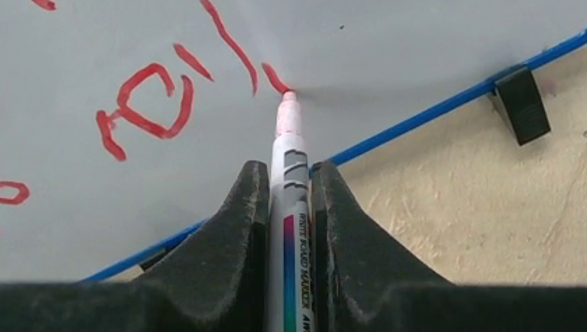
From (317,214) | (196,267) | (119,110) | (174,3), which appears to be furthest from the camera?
(119,110)

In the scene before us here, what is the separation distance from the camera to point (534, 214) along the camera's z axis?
0.749 ft

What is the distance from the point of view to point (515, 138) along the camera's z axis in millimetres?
223

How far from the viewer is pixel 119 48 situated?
0.174m

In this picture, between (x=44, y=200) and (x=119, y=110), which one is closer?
(x=119, y=110)

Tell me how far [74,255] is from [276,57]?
124 mm

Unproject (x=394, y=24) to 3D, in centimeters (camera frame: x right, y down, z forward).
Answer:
(3.1, -4.4, 18.5)

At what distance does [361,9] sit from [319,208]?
8.3 cm

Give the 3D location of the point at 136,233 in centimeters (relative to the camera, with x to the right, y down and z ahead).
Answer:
(-6.2, 2.7, 24.5)

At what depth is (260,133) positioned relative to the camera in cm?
21.2

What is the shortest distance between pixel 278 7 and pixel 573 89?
0.126m

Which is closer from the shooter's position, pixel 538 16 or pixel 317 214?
pixel 317 214

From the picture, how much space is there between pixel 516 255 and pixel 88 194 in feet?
0.521

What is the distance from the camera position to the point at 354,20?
0.182 m

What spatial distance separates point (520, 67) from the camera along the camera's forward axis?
209 millimetres

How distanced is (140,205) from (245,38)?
0.086 metres

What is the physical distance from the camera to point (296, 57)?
189mm

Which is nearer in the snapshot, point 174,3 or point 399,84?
point 174,3

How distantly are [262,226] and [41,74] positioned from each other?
0.105 m

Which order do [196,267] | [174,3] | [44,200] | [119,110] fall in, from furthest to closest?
[44,200] > [119,110] > [174,3] > [196,267]

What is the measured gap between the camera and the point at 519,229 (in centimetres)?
22.9

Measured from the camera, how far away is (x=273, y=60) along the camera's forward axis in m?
0.188

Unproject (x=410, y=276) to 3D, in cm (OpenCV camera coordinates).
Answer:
(1.6, 1.5, 8.3)
